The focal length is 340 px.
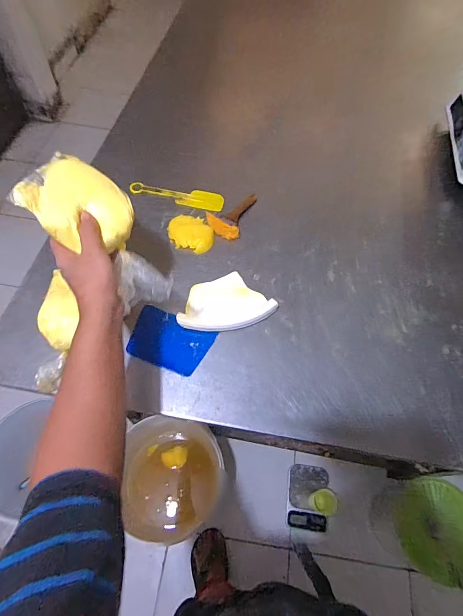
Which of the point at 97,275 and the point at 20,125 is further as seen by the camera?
the point at 20,125

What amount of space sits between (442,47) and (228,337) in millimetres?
1887

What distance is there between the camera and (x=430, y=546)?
1065 millimetres

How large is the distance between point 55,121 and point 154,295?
8.040 feet

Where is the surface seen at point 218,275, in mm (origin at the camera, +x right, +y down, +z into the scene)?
(-23, -59, 615)

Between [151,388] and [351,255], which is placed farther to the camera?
[351,255]

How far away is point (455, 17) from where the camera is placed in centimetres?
149.8

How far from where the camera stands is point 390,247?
678mm

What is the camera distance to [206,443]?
1.222 meters

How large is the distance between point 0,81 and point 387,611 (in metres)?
2.981

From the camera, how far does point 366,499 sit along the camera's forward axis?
3.914 ft

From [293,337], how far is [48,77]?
8.067ft

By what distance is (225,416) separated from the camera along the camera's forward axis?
50.0 cm

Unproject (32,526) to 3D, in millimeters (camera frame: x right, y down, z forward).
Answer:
(-154, 169, 260)

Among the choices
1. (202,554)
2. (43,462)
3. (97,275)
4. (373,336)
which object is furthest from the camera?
(202,554)

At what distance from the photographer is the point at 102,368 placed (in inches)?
13.65

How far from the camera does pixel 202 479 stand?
3.979ft

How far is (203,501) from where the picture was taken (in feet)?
3.961

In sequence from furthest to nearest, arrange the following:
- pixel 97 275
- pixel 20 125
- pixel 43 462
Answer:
pixel 20 125, pixel 97 275, pixel 43 462

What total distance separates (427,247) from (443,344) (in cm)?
21.7

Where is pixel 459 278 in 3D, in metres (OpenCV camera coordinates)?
(0.439, -0.056, 0.649)

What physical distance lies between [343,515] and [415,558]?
23.5cm
